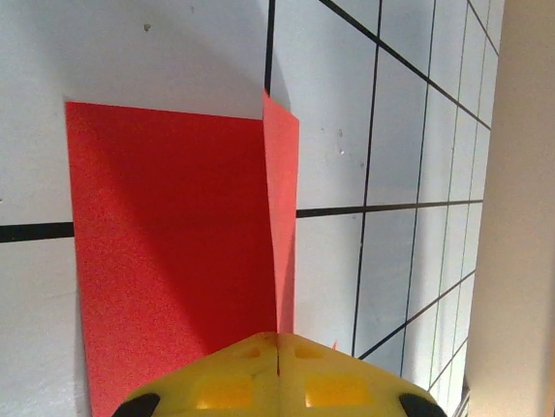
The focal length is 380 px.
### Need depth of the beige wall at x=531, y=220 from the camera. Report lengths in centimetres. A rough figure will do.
57 centimeters.

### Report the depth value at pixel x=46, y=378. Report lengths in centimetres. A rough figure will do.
10 centimeters.

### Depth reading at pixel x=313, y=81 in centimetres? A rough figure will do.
18 centimeters.

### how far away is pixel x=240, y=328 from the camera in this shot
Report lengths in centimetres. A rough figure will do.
15 centimeters.

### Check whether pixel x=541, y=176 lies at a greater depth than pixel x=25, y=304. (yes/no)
Yes.

